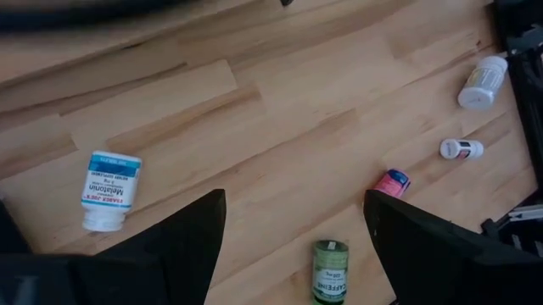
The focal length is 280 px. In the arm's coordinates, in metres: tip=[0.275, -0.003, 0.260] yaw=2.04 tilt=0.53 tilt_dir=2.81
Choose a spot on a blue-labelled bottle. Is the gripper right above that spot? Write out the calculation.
Blue-labelled bottle: at (108, 191)
Going straight down, the gripper lands at: (201, 172)
Error right in the image ≈ -0.103 m
Error up in the image ≈ -0.016 m
Image right, in the arm's axes = (cos(yaw), sin(yaw)) = (cos(2.04), sin(2.04)) = (-0.452, 0.892)
Image up, in the arm's axes = (-sin(yaw), cos(yaw)) = (-0.892, -0.452)
Move = error right × image right + error up × image up = -0.103 × (-0.452, 0.892) + (-0.016) × (-0.892, -0.452) = (0.061, -0.085) m
Goal = tip + move = (0.275, -0.003) + (0.061, -0.085) = (0.336, -0.088) m
Distance to move = √(0.061² + (-0.085)²) = 0.105 m
Lined up (within 0.02 m)? 0.105 ≥ 0.02, so no
